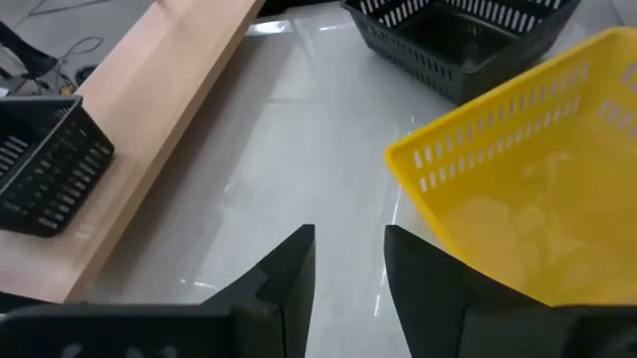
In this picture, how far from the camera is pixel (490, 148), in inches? 8.2 in
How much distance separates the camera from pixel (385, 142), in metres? 0.270 m
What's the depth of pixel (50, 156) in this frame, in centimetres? 23.9 cm
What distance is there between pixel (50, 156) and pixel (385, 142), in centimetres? 25.9 cm
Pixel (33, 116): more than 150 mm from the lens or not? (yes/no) yes
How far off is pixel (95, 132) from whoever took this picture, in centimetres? 27.1 cm
